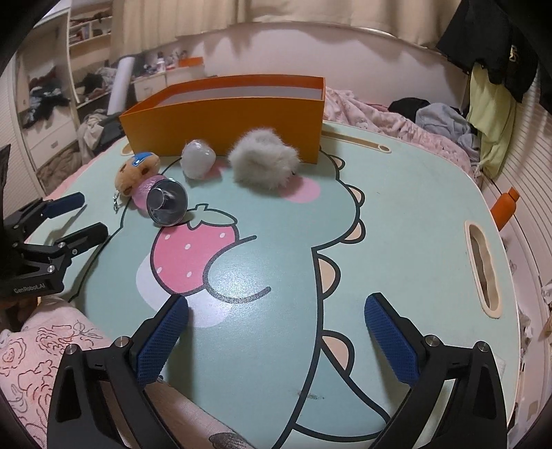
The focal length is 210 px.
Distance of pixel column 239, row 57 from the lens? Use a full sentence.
The z-distance from the camera to pixel column 239, row 57 is 109.5 cm.
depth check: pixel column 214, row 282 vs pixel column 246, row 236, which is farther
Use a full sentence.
Comparing how far pixel column 214, row 282 and pixel column 246, row 236 are from the camera, the farther is pixel column 246, row 236.
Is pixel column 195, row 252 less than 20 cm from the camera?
Yes.
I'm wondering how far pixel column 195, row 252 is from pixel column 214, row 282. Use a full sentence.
The vector from pixel column 214, row 282 to pixel column 195, row 252 has a length of 2.7 cm.
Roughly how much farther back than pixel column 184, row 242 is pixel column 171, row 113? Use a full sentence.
Pixel column 171, row 113 sits deeper in the scene than pixel column 184, row 242, by 2.9 cm.
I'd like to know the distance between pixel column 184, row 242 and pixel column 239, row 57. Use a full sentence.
A string stretched from pixel column 184, row 242 to pixel column 239, row 57 would measure 159.0 cm.
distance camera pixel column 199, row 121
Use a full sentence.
The distance from the camera to pixel column 199, row 121 is 17.5 cm.
